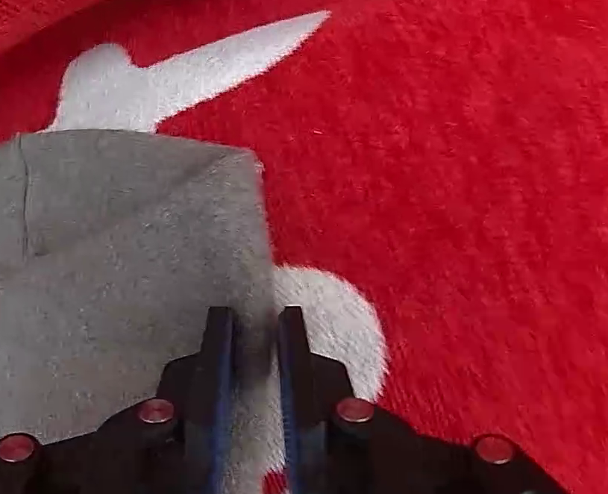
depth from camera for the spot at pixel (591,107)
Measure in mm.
Roughly 103 millimeters from the viewpoint.
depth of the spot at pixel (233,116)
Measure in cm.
The spot at pixel (233,116) sits about 12.2 centimeters away.
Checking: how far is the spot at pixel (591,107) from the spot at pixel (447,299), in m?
Somewhere around 0.067 meters.
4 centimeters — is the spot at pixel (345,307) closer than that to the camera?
no
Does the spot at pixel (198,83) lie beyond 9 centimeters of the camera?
yes
